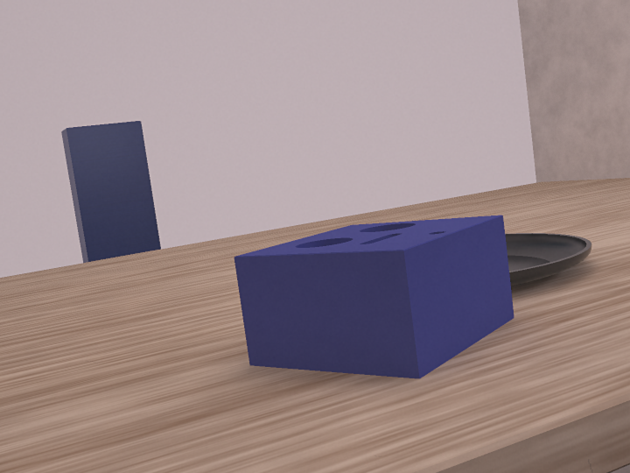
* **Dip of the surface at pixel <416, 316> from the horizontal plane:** 90°
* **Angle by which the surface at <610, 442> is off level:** 90°
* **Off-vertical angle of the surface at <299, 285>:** 0°
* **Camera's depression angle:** 6°
